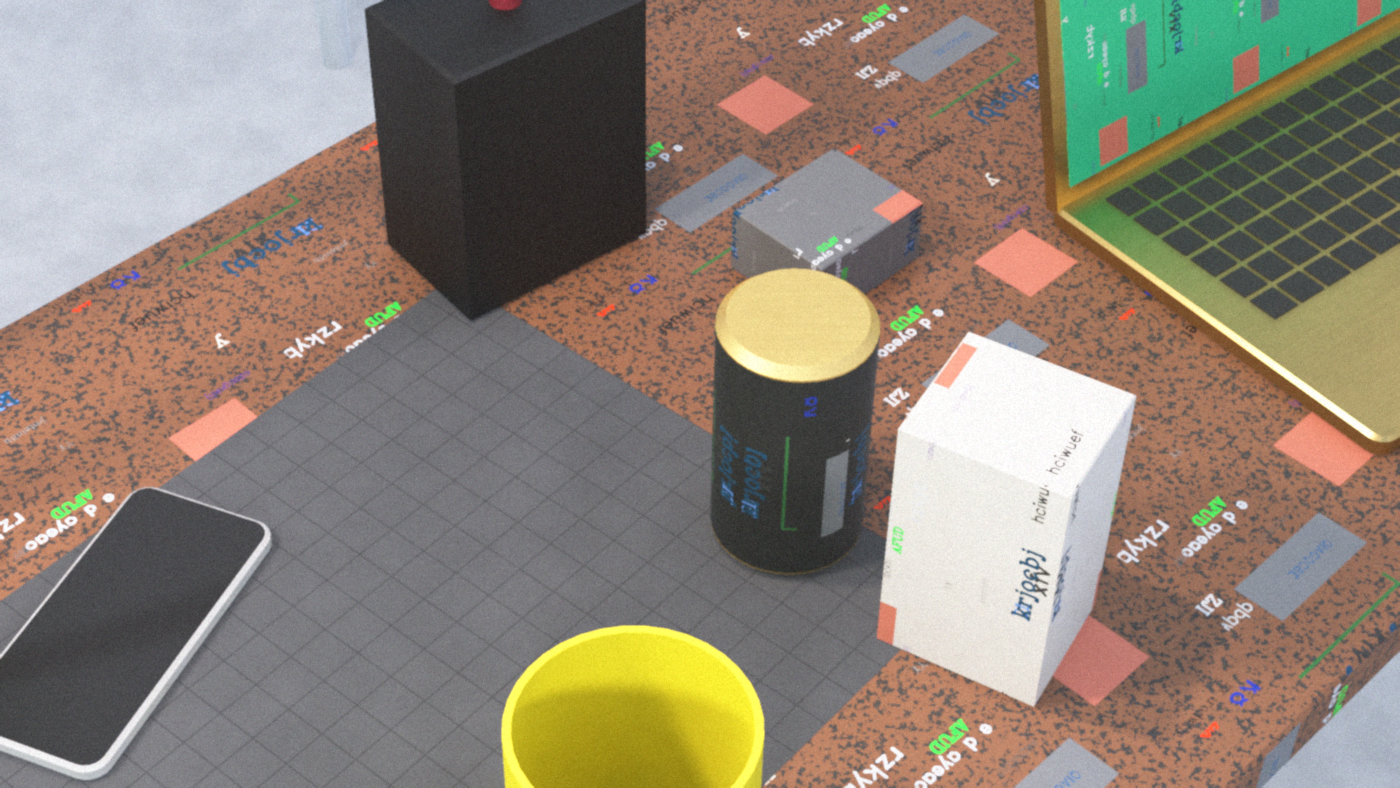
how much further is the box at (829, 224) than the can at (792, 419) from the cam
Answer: 18.0 centimeters
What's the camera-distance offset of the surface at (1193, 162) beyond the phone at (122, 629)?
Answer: 22.5 centimeters
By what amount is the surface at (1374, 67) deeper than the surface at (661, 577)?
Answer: 24.7 centimeters
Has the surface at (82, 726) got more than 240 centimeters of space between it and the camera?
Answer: no
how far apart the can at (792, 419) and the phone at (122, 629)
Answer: 28.9 centimeters
